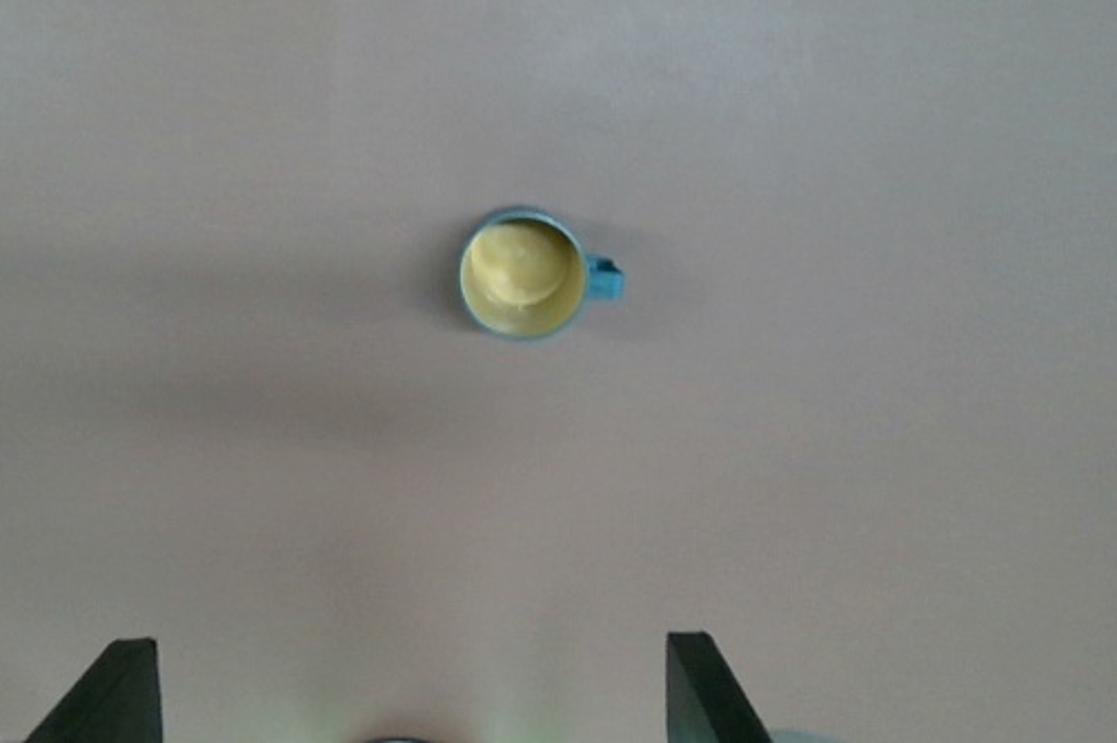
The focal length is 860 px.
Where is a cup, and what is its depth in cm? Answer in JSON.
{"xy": [526, 272], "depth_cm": 62.5}
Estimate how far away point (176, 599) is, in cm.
70.9
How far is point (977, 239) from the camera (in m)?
0.609
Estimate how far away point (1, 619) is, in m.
0.723
